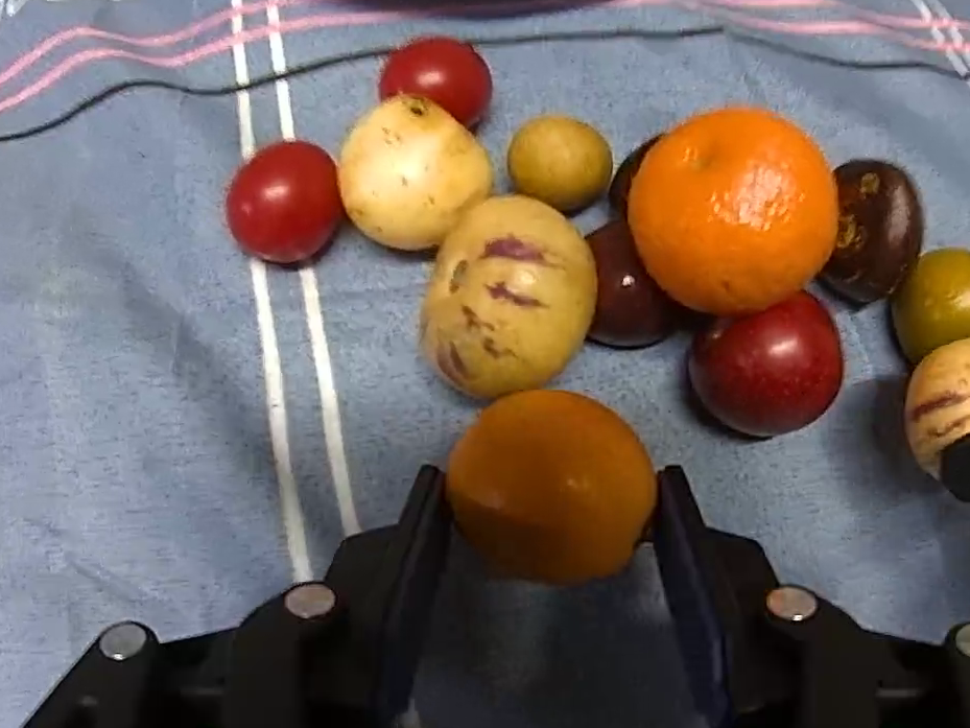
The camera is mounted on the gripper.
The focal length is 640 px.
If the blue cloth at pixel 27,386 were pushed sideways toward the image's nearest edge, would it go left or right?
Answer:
left
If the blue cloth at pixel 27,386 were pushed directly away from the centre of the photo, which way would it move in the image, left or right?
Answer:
left
